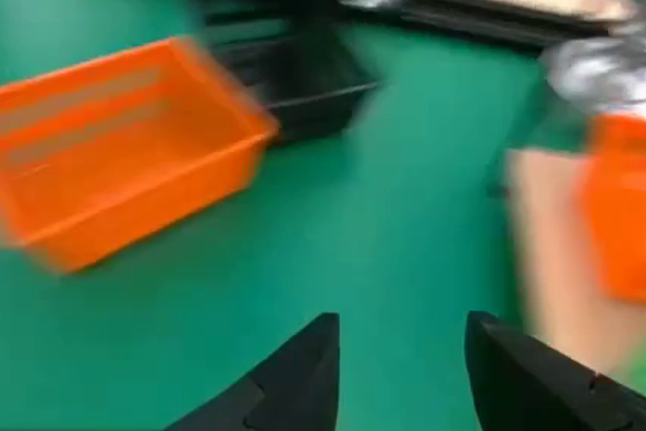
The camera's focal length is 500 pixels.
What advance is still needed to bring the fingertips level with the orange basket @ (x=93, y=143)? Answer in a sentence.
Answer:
The gripper's remaining advance to be level with the orange basket @ (x=93, y=143) is 245 mm.
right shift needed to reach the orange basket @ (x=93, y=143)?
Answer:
Nope
